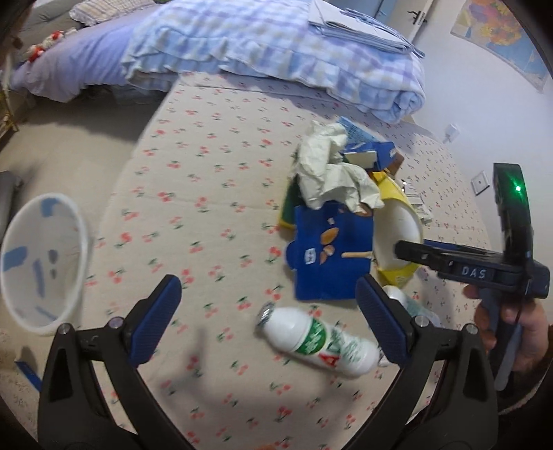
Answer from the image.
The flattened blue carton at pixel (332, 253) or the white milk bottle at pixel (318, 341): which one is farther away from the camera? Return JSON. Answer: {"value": "flattened blue carton"}
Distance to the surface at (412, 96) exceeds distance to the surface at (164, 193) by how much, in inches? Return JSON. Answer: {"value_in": 3.1}
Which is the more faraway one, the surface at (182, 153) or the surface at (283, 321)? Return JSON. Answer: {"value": "surface at (182, 153)"}
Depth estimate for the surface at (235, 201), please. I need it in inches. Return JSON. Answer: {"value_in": 8.9}
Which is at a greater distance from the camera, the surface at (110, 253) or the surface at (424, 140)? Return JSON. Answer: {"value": "surface at (424, 140)"}
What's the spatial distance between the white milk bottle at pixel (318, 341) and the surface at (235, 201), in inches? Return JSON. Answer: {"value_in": 6.3}
